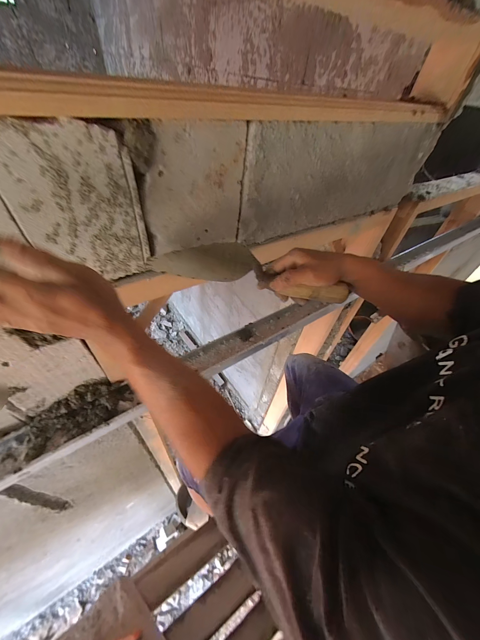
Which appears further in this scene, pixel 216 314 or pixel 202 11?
pixel 216 314

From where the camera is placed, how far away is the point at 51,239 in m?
0.289

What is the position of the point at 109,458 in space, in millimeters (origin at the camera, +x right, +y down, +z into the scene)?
(-378, 401, 698)

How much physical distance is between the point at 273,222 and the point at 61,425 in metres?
0.560

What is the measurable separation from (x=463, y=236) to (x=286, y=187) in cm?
121.9

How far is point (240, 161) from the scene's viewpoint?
364 mm

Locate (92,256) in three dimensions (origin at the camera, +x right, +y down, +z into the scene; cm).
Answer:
(-20.2, -8.7, 32.9)

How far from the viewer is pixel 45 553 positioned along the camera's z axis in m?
0.855

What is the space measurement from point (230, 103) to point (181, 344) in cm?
267.7

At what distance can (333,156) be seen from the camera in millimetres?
454

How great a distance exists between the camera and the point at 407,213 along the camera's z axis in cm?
81.6

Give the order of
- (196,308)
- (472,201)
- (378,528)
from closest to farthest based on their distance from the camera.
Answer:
1. (378,528)
2. (472,201)
3. (196,308)

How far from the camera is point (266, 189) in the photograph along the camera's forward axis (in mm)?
415

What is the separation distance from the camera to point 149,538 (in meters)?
1.682

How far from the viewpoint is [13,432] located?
420 mm

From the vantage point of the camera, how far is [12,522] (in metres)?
0.614

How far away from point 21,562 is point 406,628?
1257 millimetres

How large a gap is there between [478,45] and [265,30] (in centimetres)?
81.5

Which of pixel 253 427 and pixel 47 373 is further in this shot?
pixel 253 427

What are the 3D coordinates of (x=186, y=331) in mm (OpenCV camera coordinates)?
(-654, 144, 2909)

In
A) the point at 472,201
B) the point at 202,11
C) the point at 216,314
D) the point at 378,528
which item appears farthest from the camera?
the point at 216,314

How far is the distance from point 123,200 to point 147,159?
5.8 cm

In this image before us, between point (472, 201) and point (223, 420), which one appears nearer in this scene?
point (223, 420)
